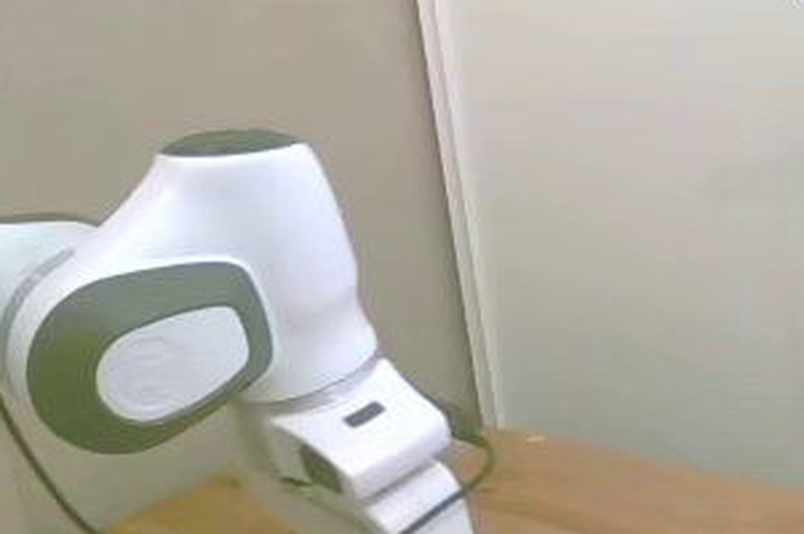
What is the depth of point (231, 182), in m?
0.497
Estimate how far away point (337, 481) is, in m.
0.526
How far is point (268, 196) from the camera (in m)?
0.505
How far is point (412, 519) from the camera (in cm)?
52.9
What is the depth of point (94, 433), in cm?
46.9
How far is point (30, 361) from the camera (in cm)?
46.1
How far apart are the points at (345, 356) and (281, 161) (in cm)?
10.7
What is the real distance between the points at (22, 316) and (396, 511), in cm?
19.8
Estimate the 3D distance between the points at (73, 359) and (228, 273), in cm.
7.7
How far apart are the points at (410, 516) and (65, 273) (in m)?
0.201
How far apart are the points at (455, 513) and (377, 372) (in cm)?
8.7
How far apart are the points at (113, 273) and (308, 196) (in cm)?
10.0
